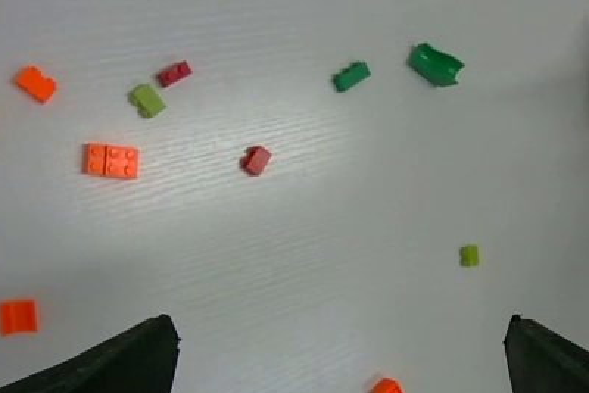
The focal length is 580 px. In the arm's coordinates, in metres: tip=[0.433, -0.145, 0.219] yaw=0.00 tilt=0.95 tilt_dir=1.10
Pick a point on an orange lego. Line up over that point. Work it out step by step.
Orange lego: pixel (33, 83)
Going straight down, the gripper lands at: (152, 276)
Gap right in the image ≈ -0.056 m
Gap up in the image ≈ 0.099 m
Image right, in the arm's axes = (cos(yaw), sin(yaw)) = (cos(0.00), sin(0.00)) = (1.000, 0.000)
Image up, in the arm's axes = (-sin(yaw), cos(yaw)) = (0.000, 1.000)
Move = gap right · image right + gap up · image up = -0.056 · (1.000, 0.000) + 0.099 · (0.000, 1.000) = (-0.056, 0.099) m
New position = tip + move = (0.433, -0.145) + (-0.056, 0.099) = (0.377, -0.046) m
Distance to move = √((-0.056)² + 0.099²) = 0.114 m
Already lined up (within 0.02 m)? 0.114 ≥ 0.02, so no
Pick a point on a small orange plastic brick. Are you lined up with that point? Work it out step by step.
Small orange plastic brick: pixel (386, 392)
Going straight down, the gripper lands at: (152, 276)
Gap right in the image ≈ 0.157 m
Gap up in the image ≈ -0.090 m
Image right, in the arm's axes = (cos(yaw), sin(yaw)) = (cos(0.00), sin(0.00)) = (1.000, 0.000)
Image up, in the arm's axes = (-sin(yaw), cos(yaw)) = (0.000, 1.000)
Move = gap right · image right + gap up · image up = 0.157 · (1.000, 0.000) + (-0.090) · (0.000, 1.000) = (0.157, -0.090) m
New position = tip + move = (0.433, -0.145) + (0.157, -0.090) = (0.590, -0.235) m
Distance to move = √(0.157² + (-0.090)²) = 0.181 m
Lined up (within 0.02 m)? 0.181 ≥ 0.02, so no
